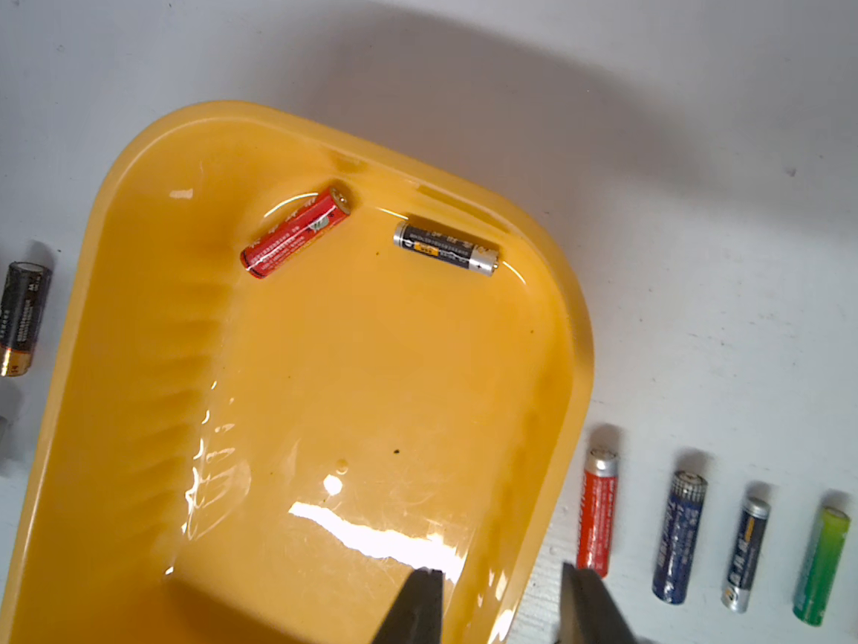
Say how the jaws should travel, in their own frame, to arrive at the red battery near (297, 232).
Left: 8.0 cm, up: 2.4 cm, forward: 12.9 cm

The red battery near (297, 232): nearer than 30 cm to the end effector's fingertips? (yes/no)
Yes

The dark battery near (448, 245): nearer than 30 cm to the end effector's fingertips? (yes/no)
Yes

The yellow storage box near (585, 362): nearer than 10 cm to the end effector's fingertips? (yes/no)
Yes

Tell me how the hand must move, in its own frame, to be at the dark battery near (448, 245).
Left: 1.9 cm, up: 2.1 cm, forward: 12.5 cm

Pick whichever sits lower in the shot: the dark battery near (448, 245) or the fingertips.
The fingertips

